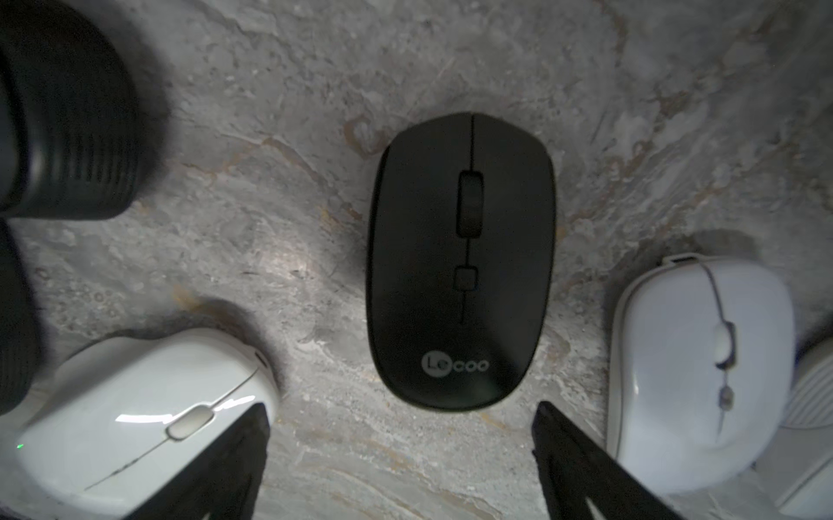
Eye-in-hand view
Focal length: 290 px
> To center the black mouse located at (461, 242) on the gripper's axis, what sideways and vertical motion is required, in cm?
right: 1.5 and up: 5.4
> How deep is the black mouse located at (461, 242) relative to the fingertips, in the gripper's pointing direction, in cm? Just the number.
1.2
